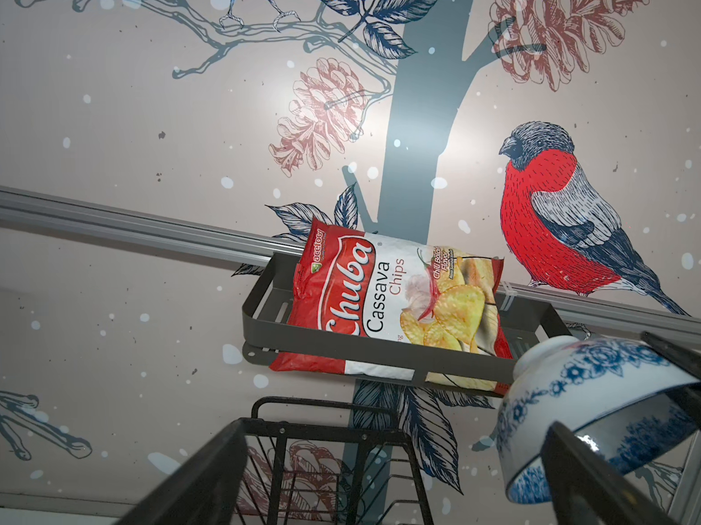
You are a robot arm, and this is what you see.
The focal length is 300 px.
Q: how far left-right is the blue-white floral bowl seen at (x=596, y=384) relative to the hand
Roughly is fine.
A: The lateral move that lines the hand up with the blue-white floral bowl is 92 mm right.
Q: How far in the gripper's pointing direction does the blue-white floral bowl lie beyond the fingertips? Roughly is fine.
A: Along the gripper's pointing direction, the blue-white floral bowl lies ahead of the fingertips by 36 mm.
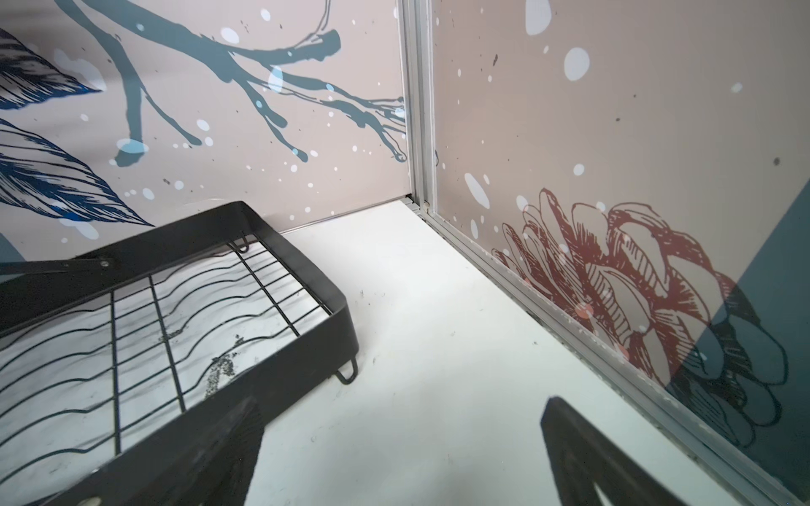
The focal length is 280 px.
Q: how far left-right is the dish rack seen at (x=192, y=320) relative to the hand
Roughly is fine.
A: The lateral move that lines the hand up with the dish rack seen at (x=192, y=320) is 207 mm left.
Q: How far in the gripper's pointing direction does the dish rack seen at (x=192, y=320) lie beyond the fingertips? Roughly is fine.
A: Along the gripper's pointing direction, the dish rack seen at (x=192, y=320) lies ahead of the fingertips by 163 mm.
